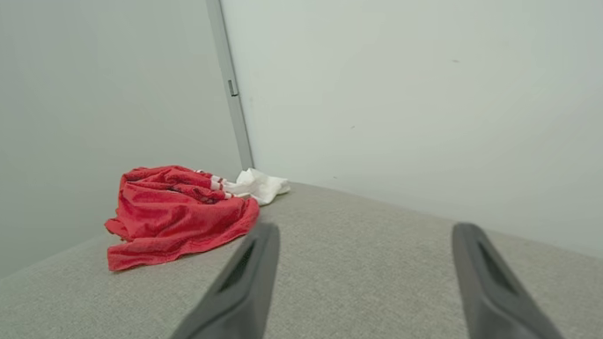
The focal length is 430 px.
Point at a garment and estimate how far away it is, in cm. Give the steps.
Location: (180, 217)
Opposite edges: (106, 223), (248, 198)
Size in the image = sqrt((248 - 106)^2 + (223 - 198)^2) = 144 px
Actual size ≈ 15.7 cm
Distance from the camera = focal length * actual size / size in the image = 430 * 15.7 / 144 = 46.9 cm
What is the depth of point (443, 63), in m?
0.626
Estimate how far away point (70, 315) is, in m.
0.378
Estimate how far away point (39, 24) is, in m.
0.683
